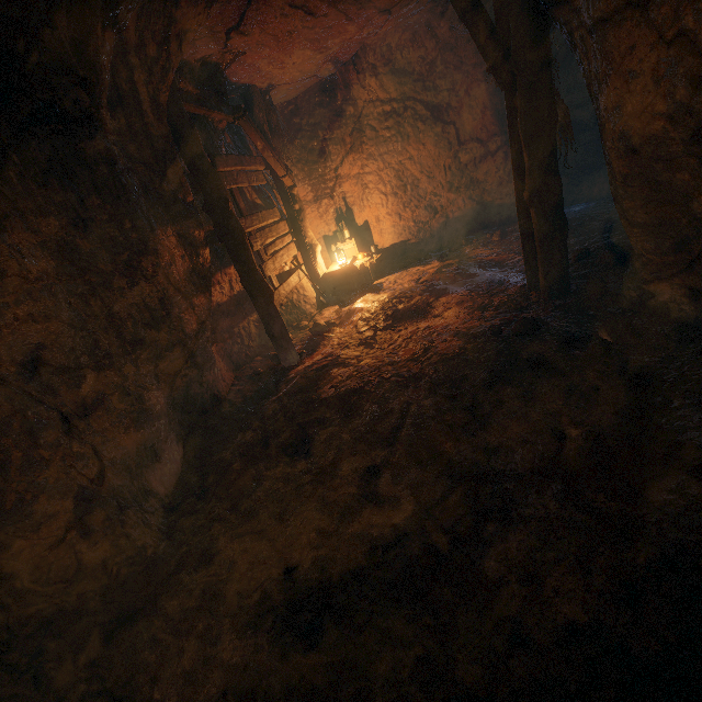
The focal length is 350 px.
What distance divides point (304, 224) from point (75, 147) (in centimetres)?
512

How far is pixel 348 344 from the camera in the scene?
235 inches

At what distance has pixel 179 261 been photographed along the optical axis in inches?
185

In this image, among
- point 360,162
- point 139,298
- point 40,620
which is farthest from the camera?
point 360,162

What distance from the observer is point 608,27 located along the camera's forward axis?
2.68m

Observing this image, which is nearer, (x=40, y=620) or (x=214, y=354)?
(x=40, y=620)

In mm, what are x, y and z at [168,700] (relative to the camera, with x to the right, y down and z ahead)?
(-1090, 2086, 2096)

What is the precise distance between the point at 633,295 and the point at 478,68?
6267mm

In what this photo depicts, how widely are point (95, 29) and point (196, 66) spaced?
2651 mm

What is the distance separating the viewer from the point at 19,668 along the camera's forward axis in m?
2.25

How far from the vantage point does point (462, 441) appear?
3.14 m

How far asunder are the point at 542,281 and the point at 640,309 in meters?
1.16

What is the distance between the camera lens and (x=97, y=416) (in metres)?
3.40

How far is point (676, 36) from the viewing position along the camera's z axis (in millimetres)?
2207

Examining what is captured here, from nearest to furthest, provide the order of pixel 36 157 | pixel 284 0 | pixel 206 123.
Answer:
1. pixel 36 157
2. pixel 284 0
3. pixel 206 123

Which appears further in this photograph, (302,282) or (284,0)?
(302,282)

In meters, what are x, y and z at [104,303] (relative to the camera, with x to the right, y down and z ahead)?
(-2.65, -0.51, 3.78)

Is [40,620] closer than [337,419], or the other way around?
[40,620]

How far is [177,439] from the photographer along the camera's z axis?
14.8ft

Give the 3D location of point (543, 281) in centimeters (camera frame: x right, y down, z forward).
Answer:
(263, -95, 480)

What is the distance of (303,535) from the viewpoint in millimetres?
2764

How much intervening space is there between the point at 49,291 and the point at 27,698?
3.00 metres

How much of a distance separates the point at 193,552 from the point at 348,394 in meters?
2.14
